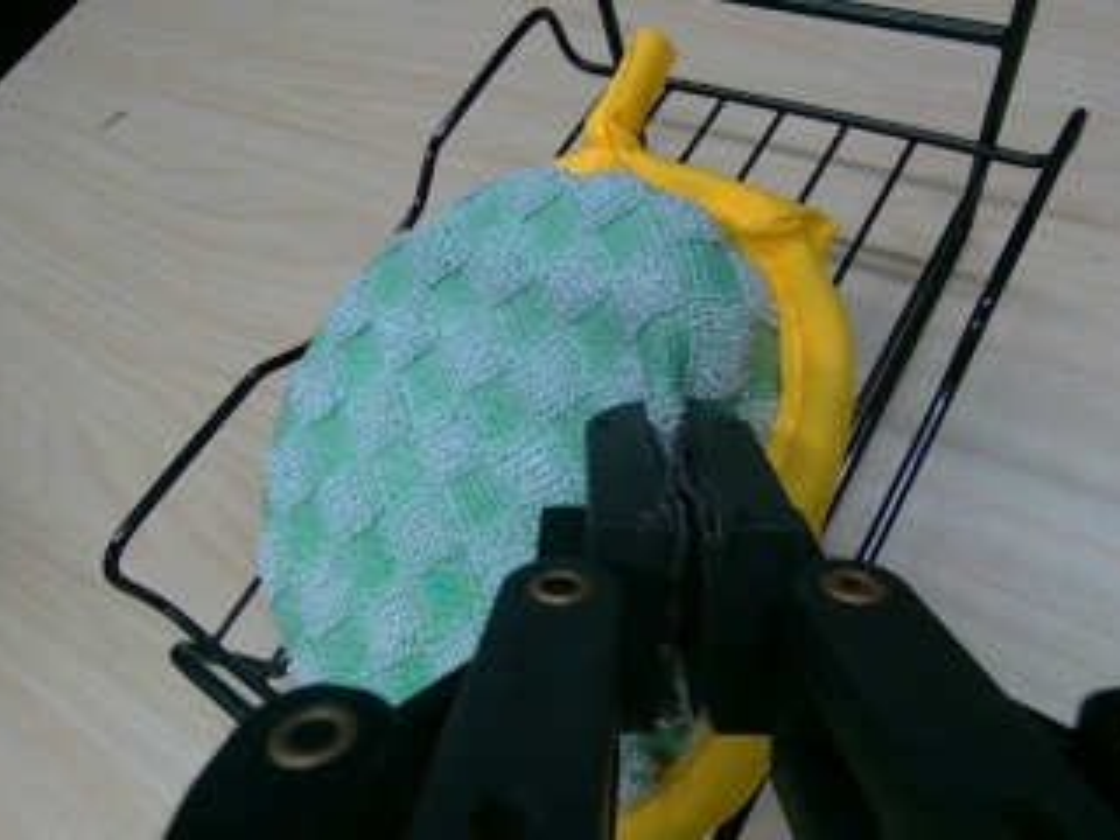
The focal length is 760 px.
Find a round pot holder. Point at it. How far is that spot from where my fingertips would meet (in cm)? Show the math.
Where the fingertips would meet: pixel (653, 463), depth ≈ 11.2 cm
Round pot holder: pixel (614, 281), depth ≈ 12.1 cm
Ahead = object depth − fingertip depth = 12.1 − 11.2 = 0.9 cm
Right of the fingertips ≈ -0.6 cm
Down from the fingertips ≈ -2.8 cm
Total distance = √(ahead² + right² + down²) = √(0.9² + (-0.6)² + (-2.8)²) = 3.0 cm
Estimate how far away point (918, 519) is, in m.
0.181
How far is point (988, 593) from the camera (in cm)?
17.0
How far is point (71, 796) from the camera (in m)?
0.210
